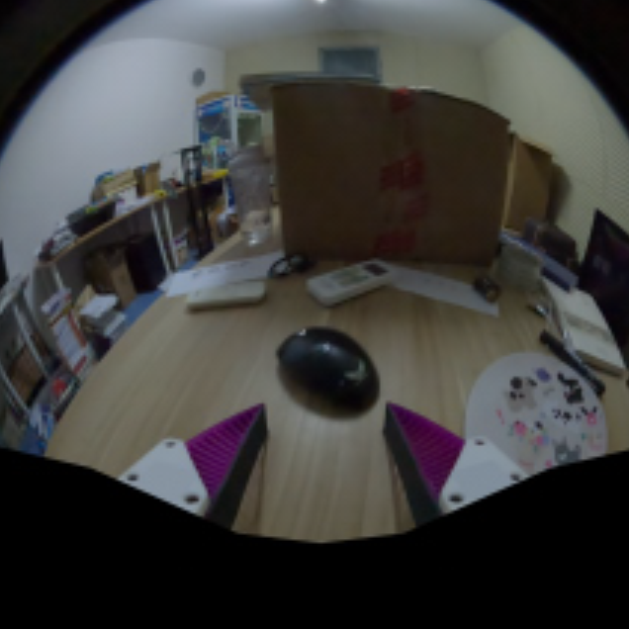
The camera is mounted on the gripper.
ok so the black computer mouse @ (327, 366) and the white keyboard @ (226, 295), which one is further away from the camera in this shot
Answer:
the white keyboard
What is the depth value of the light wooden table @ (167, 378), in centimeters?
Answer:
24.2 centimeters
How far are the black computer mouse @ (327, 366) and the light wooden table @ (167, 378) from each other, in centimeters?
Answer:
17.4 centimeters
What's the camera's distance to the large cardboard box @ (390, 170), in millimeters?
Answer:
348 millimeters
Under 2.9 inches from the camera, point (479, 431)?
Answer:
no
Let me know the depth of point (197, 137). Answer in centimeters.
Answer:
257.0 centimeters
